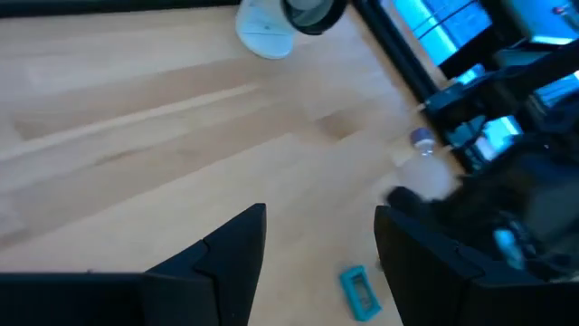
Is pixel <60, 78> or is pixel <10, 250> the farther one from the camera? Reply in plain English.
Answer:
pixel <60, 78>
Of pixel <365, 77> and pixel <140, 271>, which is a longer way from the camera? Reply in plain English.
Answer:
Pixel <365, 77> is the more distant one.
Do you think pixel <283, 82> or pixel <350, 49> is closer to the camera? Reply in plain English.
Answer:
Pixel <283, 82> is nearer.
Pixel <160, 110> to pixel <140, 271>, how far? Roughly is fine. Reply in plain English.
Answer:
Estimated: 19 cm.
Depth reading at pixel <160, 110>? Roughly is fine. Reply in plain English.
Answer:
It's about 36 cm away.
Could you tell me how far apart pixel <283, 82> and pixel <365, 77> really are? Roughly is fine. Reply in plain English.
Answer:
About 21 cm.
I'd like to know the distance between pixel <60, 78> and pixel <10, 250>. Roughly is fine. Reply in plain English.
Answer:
~18 cm
